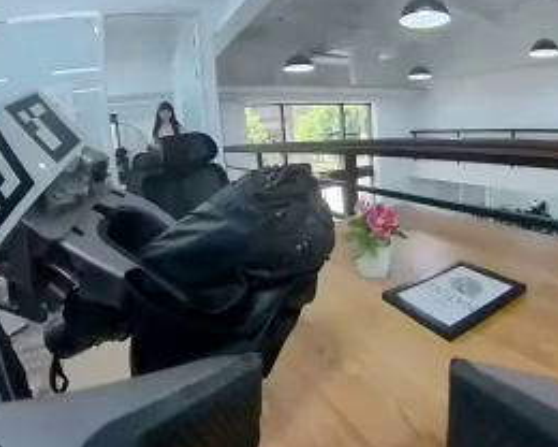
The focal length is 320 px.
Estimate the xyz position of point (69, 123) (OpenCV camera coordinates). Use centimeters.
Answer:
(-17.1, -7.7, 24.5)

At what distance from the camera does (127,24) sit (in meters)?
2.75

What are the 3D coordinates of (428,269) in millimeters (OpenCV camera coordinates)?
(289, 94, 589)

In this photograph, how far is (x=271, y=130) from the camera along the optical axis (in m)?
5.47

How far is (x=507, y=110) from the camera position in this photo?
4.66m

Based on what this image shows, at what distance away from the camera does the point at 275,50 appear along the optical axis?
5025 millimetres

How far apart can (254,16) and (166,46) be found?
1.13 metres

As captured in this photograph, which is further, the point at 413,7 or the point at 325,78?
the point at 325,78

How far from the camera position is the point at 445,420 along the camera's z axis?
273 mm

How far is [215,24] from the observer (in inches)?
115.86

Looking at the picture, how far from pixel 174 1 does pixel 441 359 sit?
11.421 ft

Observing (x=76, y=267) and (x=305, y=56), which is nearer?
(x=76, y=267)

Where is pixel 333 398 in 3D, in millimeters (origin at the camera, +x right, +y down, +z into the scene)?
(55, 197, 340)

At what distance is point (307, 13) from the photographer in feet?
15.64

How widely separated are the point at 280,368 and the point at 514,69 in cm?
626.2

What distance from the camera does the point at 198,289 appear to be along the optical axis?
0.22 meters

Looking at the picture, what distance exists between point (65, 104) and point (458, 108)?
20.442ft

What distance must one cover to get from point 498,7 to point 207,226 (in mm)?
6115

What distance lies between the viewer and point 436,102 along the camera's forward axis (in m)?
5.82

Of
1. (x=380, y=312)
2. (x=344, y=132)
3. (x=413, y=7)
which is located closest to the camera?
(x=380, y=312)

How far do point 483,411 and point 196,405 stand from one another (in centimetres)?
6.9

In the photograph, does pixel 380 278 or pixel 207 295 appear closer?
pixel 207 295

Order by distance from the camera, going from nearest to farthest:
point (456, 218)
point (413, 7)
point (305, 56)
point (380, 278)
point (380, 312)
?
point (380, 312) < point (380, 278) < point (456, 218) < point (413, 7) < point (305, 56)
